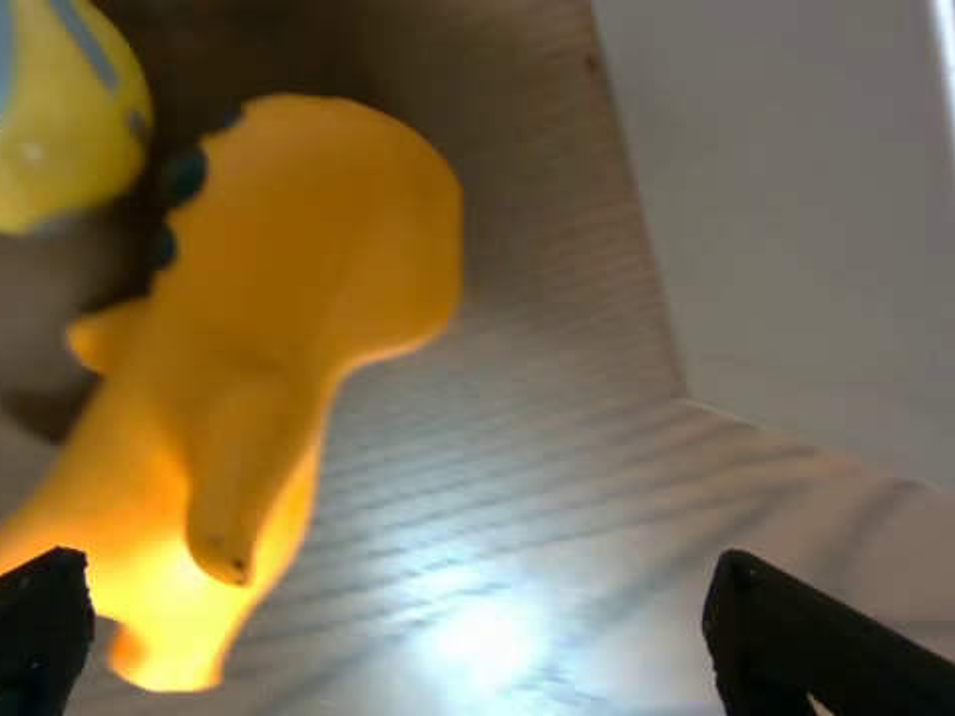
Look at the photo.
(1) how much sideways and how much vertical for the gripper to target the orange-yellow toy at (x=307, y=289)
Report lengths in inches. Answer in a sentence.
Solution: To line the gripper up with the orange-yellow toy at (x=307, y=289), it should move 0.6 in left and 1.1 in up.
